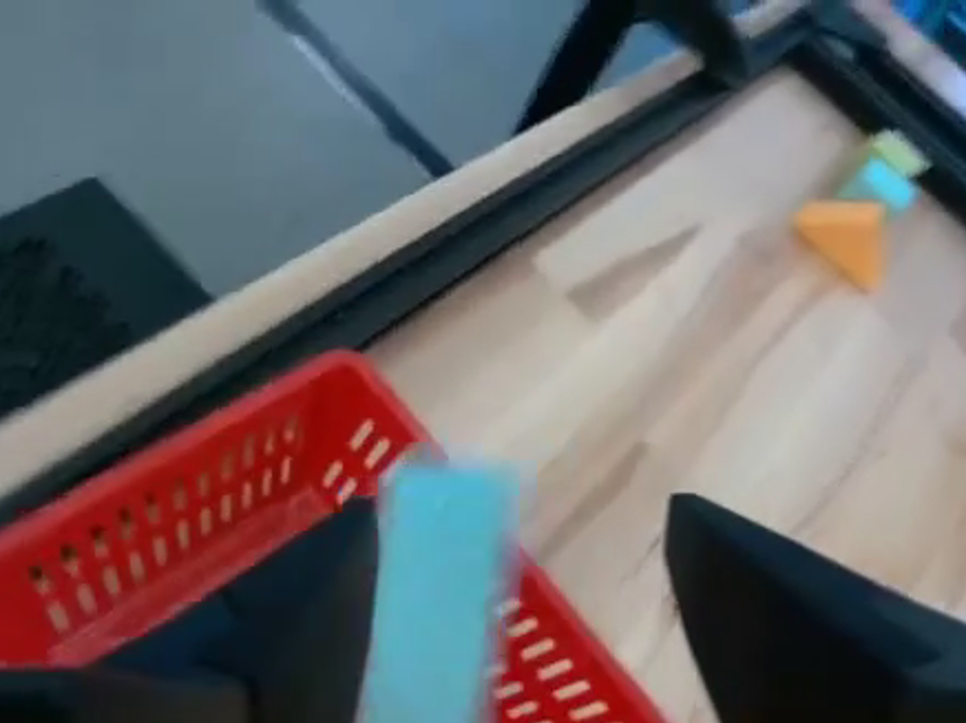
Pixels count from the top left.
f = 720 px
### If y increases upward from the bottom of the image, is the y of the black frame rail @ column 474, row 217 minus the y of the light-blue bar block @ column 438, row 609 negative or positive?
positive

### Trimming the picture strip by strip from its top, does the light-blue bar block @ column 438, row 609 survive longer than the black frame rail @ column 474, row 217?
yes

